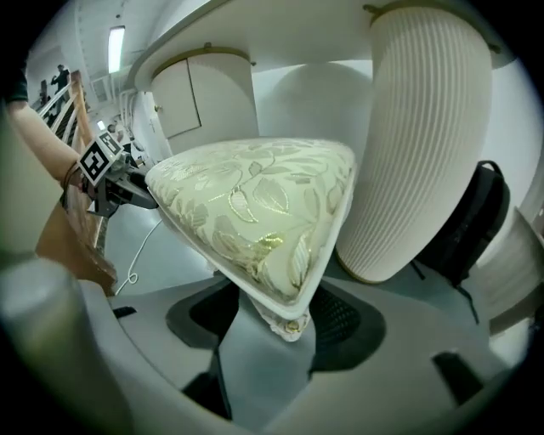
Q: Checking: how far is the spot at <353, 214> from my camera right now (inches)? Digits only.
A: 13.0
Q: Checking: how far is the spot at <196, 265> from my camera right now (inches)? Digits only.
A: 18.8
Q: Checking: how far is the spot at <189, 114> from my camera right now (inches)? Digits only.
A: 11.1
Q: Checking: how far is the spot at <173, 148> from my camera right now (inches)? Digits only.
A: 13.9
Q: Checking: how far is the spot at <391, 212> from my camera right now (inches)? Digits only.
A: 8.4
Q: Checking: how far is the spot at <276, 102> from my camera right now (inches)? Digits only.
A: 22.7
